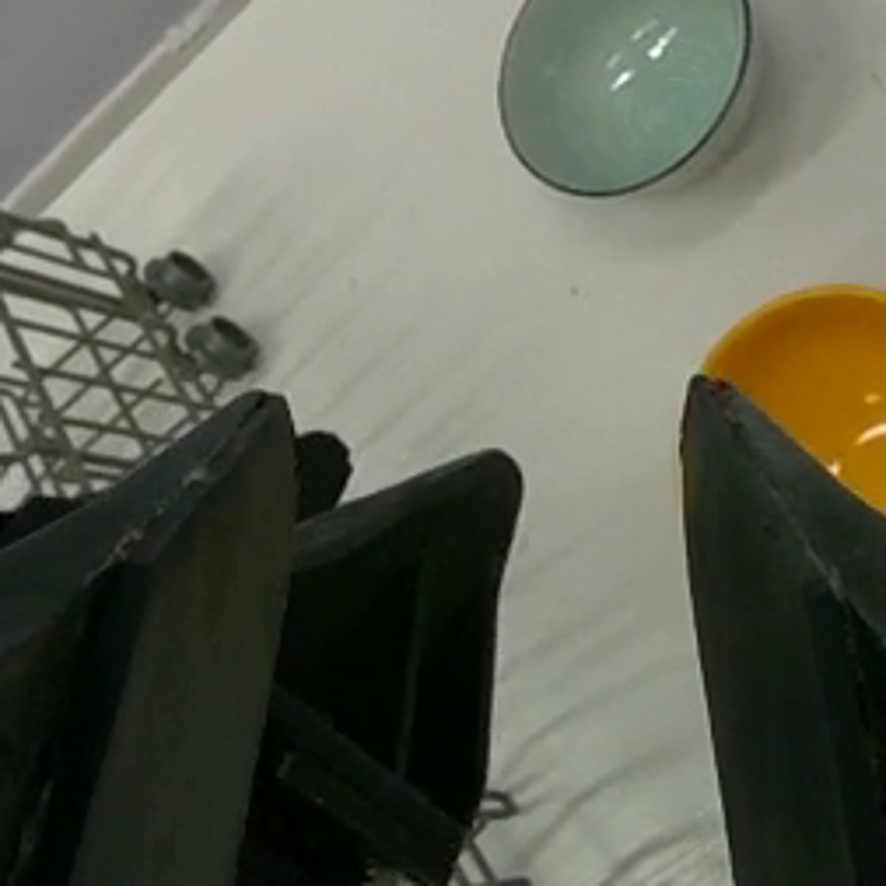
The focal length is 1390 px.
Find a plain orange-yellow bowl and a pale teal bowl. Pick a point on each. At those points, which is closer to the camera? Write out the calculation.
Plain orange-yellow bowl: at (866, 383), depth: about 48.1 cm
Pale teal bowl: at (625, 61), depth: about 57.8 cm
Comparison: 48.1 < 57.8
Closer to the camera: plain orange-yellow bowl
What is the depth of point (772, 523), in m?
0.102
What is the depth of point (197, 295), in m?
0.700
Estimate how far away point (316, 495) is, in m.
0.310
